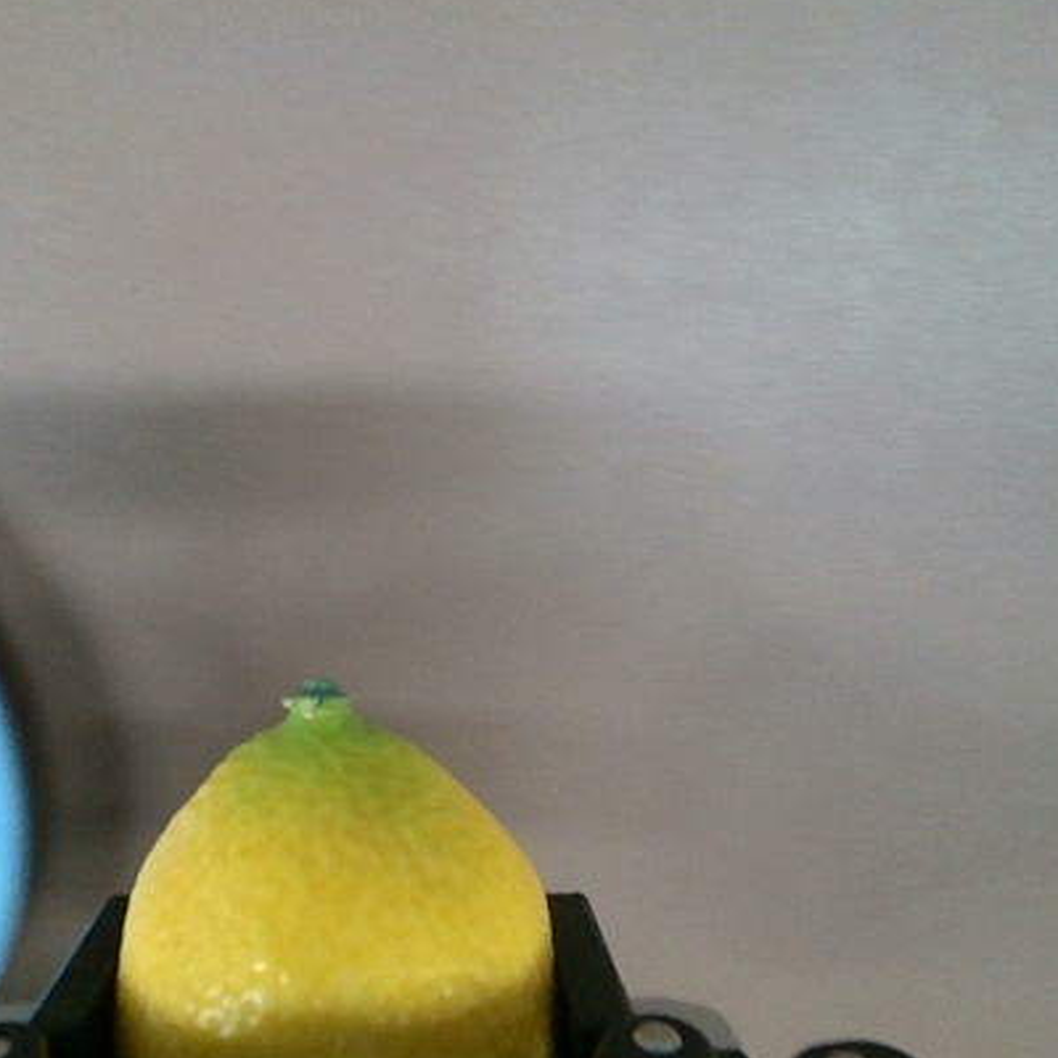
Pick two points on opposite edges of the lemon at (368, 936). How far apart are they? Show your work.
True size ≈ 5.2 cm
Edge pixels: (125, 936), (548, 936)
Size in the image = 548 - 125 = 423 px
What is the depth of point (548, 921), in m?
0.140
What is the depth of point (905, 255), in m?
0.228
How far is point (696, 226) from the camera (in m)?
0.232
